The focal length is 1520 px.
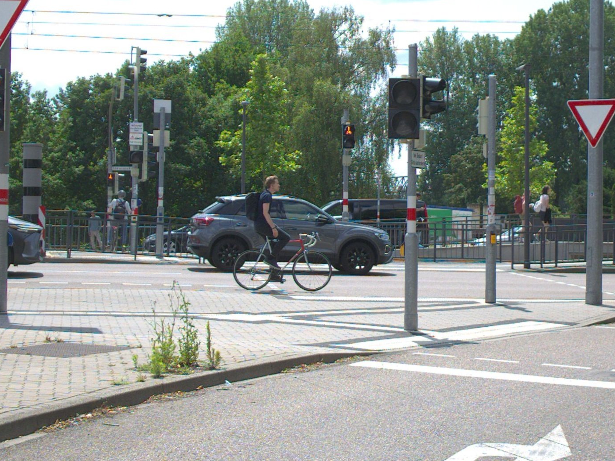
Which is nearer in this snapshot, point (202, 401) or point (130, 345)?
point (202, 401)

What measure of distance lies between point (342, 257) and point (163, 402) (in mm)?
19021

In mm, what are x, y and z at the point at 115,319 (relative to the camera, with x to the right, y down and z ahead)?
(-2456, 1136, 19482)

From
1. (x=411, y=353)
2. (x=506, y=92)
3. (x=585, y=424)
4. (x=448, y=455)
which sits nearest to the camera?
(x=448, y=455)

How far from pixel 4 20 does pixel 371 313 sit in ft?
21.3

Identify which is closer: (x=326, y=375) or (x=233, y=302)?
(x=326, y=375)

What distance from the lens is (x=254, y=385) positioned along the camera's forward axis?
13.1 m

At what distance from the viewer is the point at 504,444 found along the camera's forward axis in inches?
402

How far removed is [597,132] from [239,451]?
14715 millimetres

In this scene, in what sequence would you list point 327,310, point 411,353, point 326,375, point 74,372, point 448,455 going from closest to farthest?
point 448,455 → point 74,372 → point 326,375 → point 411,353 → point 327,310

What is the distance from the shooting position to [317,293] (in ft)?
83.0

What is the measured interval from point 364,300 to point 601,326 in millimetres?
4600

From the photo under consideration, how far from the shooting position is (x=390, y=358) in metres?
15.7

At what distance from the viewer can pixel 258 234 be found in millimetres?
25122

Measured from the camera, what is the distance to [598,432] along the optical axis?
1101cm

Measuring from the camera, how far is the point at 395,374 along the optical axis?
14286 millimetres

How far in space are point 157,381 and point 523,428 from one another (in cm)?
304

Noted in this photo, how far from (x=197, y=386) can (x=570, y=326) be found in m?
9.11

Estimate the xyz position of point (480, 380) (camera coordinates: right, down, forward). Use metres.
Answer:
(1.59, 1.37, 13.94)

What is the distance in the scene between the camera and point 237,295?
23.4 meters

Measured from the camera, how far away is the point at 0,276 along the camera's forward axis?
2729 cm

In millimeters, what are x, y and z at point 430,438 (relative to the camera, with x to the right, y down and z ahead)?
(841, 1412, 10356)

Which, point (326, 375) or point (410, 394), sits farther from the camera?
point (326, 375)
